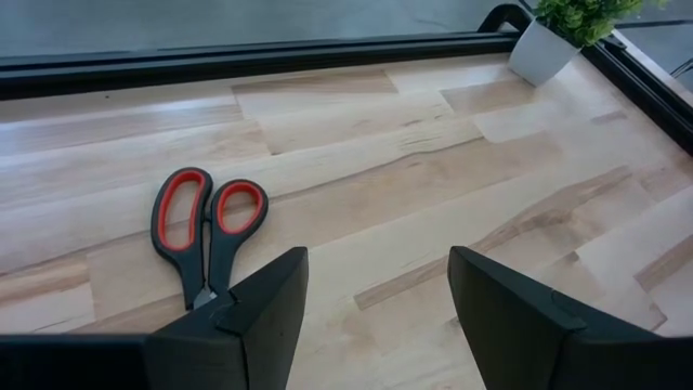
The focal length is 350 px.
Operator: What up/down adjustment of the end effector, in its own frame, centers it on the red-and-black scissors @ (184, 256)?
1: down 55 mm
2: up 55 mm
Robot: 1
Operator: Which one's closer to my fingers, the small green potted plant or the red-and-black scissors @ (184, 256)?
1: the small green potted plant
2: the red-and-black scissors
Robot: 2
